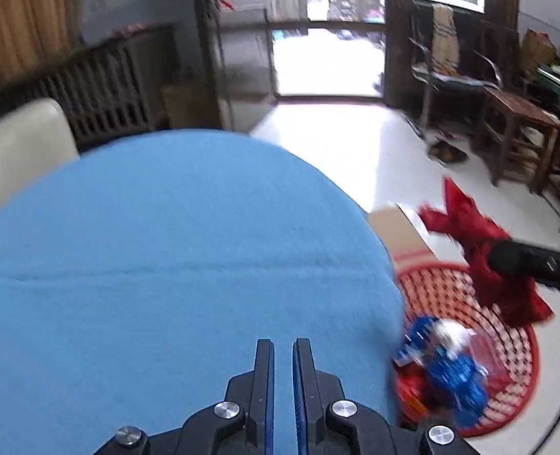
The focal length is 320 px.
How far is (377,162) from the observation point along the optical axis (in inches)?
67.57

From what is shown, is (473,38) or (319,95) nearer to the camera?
(473,38)

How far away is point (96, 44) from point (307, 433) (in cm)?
226.7

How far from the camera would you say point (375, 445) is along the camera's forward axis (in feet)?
0.186

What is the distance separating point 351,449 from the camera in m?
0.060

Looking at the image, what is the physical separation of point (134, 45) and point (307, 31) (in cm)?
143.7

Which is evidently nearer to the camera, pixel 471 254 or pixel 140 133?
pixel 471 254

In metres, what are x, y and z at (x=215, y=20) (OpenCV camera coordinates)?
(-0.329, -1.101, 1.378)

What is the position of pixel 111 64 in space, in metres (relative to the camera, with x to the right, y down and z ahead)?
(-1.075, -1.094, 1.640)

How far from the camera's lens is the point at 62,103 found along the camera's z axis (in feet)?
5.886

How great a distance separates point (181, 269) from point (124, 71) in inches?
76.22

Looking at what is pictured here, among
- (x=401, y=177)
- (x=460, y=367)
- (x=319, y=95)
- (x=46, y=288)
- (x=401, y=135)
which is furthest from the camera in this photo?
(x=319, y=95)

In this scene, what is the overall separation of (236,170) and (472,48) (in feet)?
7.883

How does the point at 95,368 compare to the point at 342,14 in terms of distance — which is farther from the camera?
the point at 342,14

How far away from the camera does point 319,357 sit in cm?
25.4

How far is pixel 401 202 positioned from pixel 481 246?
4.431 feet

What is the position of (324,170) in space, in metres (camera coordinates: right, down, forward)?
(0.239, -0.308, 1.669)

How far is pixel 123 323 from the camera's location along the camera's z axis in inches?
11.54

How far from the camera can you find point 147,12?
192.5 cm

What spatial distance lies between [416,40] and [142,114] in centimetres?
201.2

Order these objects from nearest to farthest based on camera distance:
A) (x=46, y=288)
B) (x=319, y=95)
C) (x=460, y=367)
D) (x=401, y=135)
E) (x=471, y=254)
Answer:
(x=471, y=254) → (x=460, y=367) → (x=46, y=288) → (x=401, y=135) → (x=319, y=95)

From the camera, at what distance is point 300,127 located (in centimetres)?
213.0

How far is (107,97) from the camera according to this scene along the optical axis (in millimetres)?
1797
